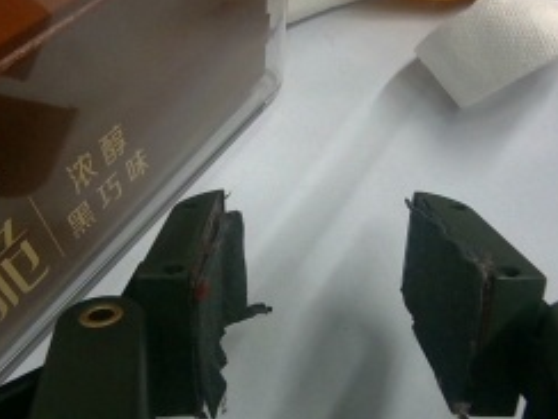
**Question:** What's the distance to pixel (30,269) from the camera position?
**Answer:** 0.098 meters.

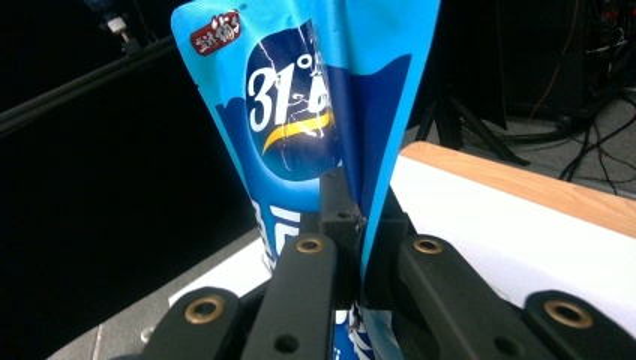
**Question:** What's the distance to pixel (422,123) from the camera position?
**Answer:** 1.596 meters.

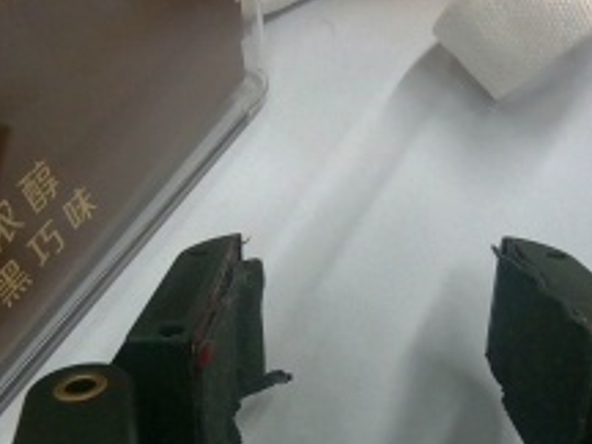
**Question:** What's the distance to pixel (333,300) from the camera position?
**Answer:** 0.122 meters.

